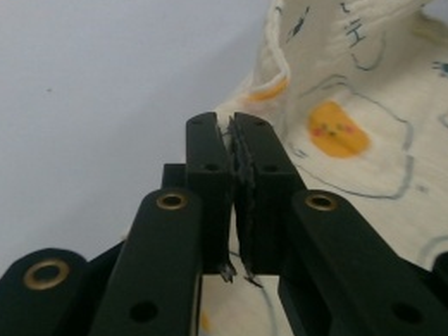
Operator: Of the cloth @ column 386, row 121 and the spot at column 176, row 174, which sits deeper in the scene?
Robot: The cloth @ column 386, row 121.
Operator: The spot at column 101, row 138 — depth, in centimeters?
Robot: 20.4 cm.
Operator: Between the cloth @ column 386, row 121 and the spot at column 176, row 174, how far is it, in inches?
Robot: 6.4 in.
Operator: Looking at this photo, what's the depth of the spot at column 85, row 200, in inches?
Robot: 7.2 in.
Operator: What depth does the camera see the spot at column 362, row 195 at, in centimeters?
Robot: 19.3 cm.
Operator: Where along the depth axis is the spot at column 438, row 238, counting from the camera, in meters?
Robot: 0.185 m.
